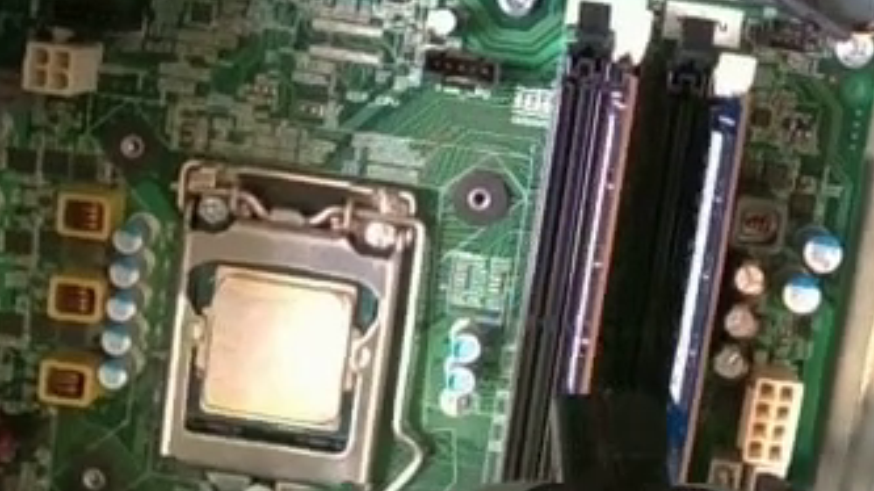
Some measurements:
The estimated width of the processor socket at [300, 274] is 50 mm.
